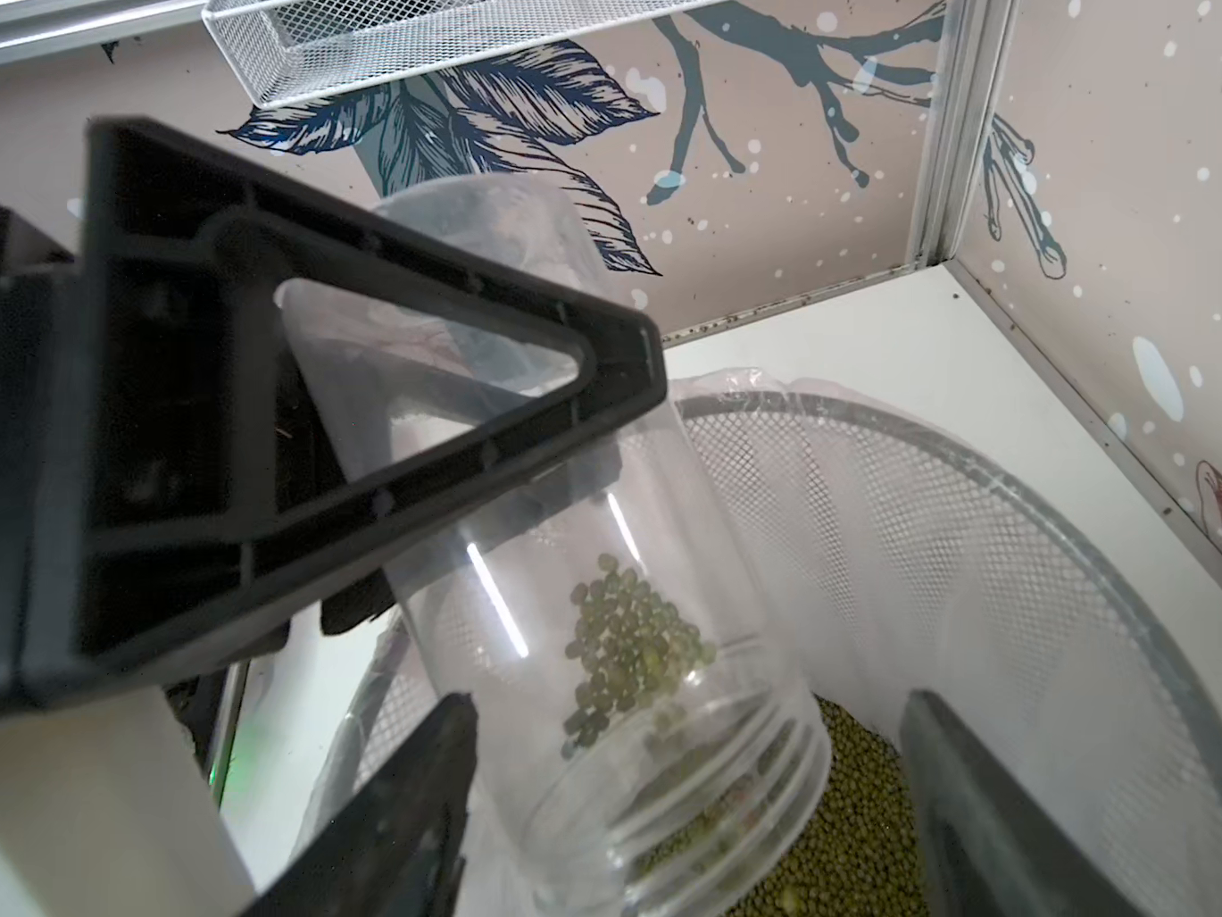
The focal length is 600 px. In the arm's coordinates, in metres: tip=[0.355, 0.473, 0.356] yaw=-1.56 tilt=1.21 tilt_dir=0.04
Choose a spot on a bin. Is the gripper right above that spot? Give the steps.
Bin: pixel (1020, 516)
Going straight down, the gripper lands at: (689, 725)
Gap right in the image ≈ 0.101 m
Gap up in the image ≈ 0.074 m
Image right, in the arm's axes = (cos(yaw), sin(yaw)) = (cos(-1.56), sin(-1.56)) = (0.011, -1.000)
Image up, in the arm's axes = (-sin(yaw), cos(yaw)) = (1.000, 0.011)
Move = gap right × image right + gap up × image up = 0.101 × (0.011, -1.000) + 0.074 × (1.000, 0.011) = (0.075, -0.100) m
Goal = tip + move = (0.355, 0.473) + (0.075, -0.100) = (0.430, 0.373) m
Length of the move = √(0.075² + (-0.100)²) = 0.125 m
Lined up (within 0.02 m)? 0.125 ≥ 0.02, so no
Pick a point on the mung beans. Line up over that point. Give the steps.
Mung beans: pixel (635, 646)
Going straight down, the gripper lands at: (689, 725)
Gap right in the image ≈ -0.008 m
Gap up in the image ≈ 0.010 m
Image right, in the arm's axes = (cos(yaw), sin(yaw)) = (cos(-1.56), sin(-1.56)) = (0.011, -1.000)
Image up, in the arm's axes = (-sin(yaw), cos(yaw)) = (1.000, 0.011)
Move = gap right × image right + gap up × image up = -0.008 × (0.011, -1.000) + 0.010 × (1.000, 0.011) = (0.010, 0.008) m
Goal = tip + move = (0.355, 0.473) + (0.010, 0.008) = (0.365, 0.481) m
Length of the move = √(0.010² + 0.008²) = 0.013 m
Lined up before moving (within 0.02 m)? 0.013 < 0.02, so yes
